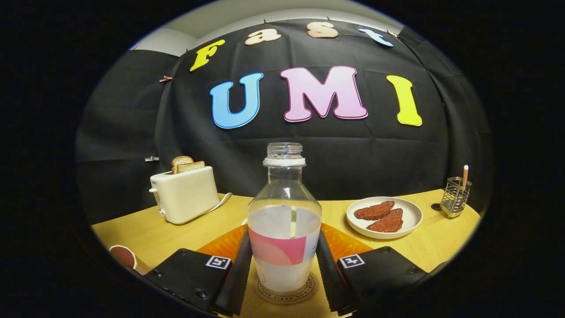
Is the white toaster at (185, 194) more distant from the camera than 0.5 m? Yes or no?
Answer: No.
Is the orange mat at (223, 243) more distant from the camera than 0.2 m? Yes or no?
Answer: No.
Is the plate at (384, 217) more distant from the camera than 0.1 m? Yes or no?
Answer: Yes.
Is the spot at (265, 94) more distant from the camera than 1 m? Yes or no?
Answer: No.
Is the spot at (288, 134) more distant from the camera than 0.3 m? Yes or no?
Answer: Yes.
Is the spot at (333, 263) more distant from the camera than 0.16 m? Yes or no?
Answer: No.
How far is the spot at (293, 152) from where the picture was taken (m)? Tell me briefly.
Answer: Approximately 0.104 m.
